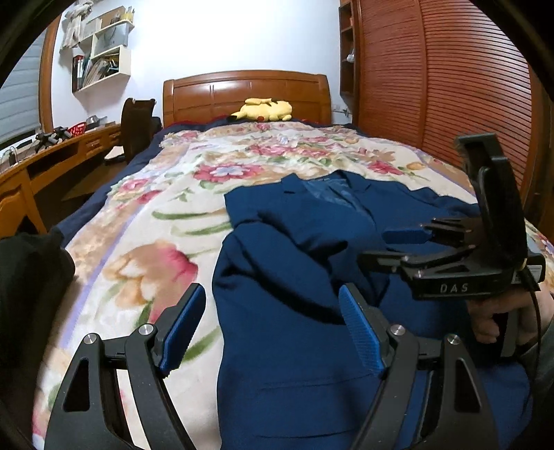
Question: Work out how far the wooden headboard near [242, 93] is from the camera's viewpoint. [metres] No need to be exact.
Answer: 1.39

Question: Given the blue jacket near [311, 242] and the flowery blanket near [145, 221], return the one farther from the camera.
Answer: flowery blanket

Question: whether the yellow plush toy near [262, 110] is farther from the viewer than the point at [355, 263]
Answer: yes

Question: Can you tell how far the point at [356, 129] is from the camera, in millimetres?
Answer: 1323

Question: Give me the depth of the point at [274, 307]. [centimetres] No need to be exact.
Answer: 20

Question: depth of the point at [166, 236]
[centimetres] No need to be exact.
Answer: 31

